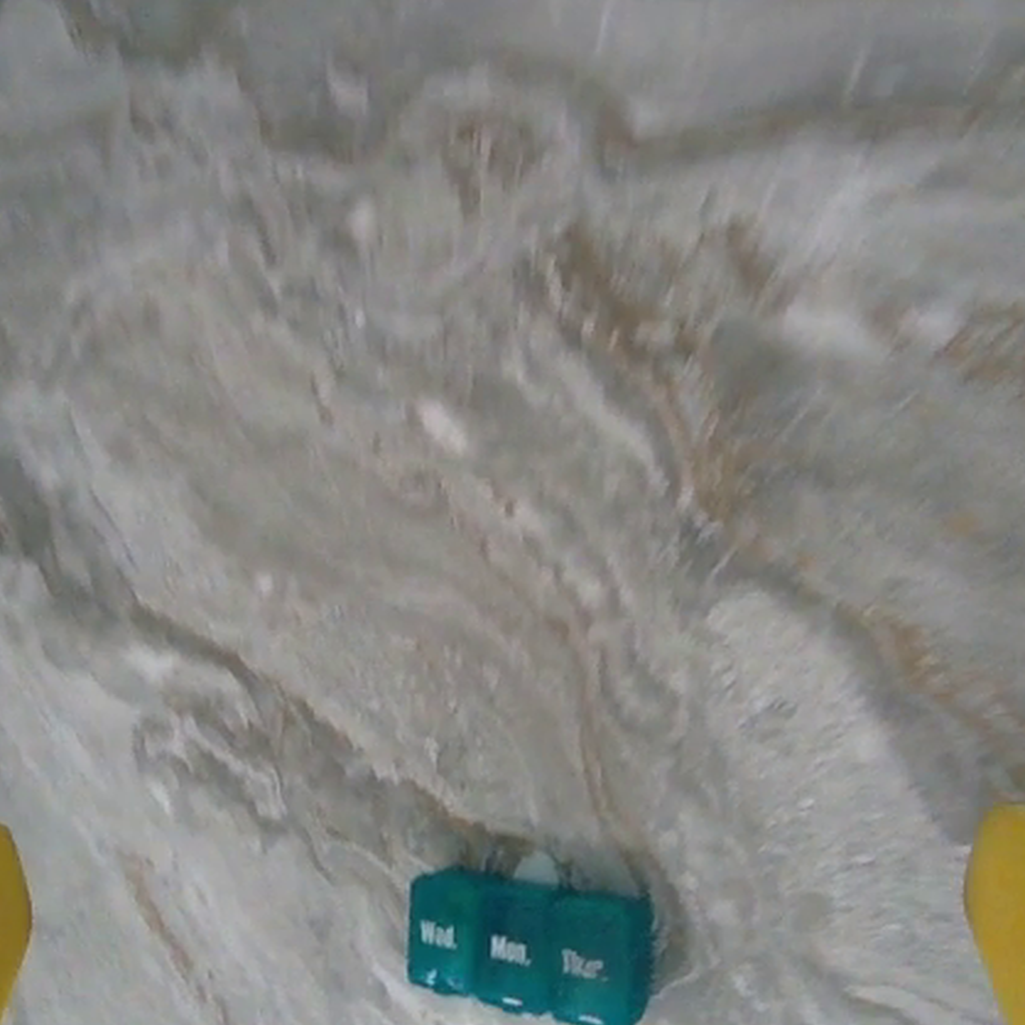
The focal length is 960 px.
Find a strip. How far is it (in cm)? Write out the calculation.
Position in the image: (533, 945)
Opposite edges: (408, 929), (652, 969)
Size in pixels = √((652 - 408)² + (969 - 929)²) = 247 px
Actual size ≈ 8.8 cm
Depth = focal length × actual size / size in pixels = 960 × 8.8 / 247 = 34.2 cm
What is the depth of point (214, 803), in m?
0.43
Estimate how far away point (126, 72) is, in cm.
54.8
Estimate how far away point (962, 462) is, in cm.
29.7
